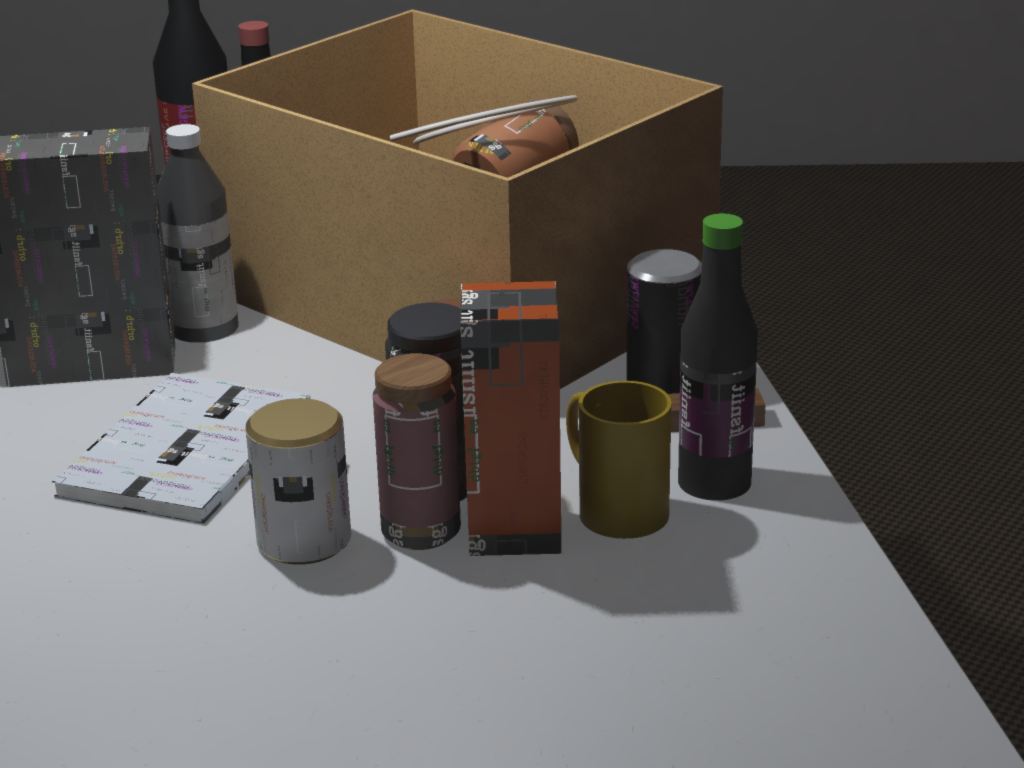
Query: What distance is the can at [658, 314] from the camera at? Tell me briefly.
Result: Close to 1.65 metres.
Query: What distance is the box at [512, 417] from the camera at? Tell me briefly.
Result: Close to 1.42 metres.
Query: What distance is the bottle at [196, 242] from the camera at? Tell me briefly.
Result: Close to 1.77 metres.
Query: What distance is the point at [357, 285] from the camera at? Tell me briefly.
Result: Close to 1.76 metres.
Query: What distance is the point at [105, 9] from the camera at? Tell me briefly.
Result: Close to 4.36 metres.
